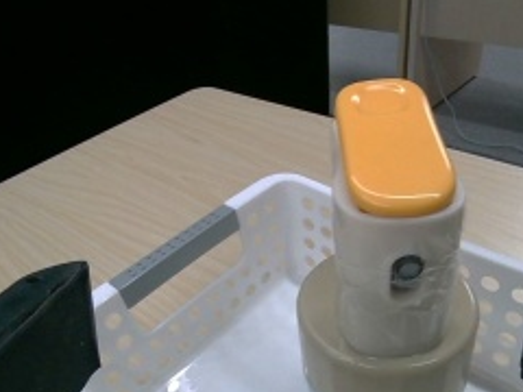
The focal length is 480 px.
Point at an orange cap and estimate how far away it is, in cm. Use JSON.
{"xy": [399, 173], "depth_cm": 11.6}
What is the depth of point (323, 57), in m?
1.383
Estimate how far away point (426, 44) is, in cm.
165.2
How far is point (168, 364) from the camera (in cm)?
27.1
